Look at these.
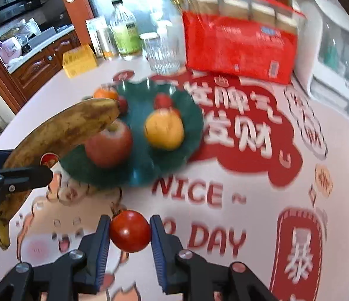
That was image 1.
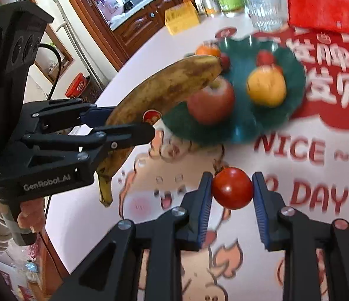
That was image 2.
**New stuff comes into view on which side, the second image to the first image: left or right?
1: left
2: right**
2

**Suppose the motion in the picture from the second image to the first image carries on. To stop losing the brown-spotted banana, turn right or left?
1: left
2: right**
1

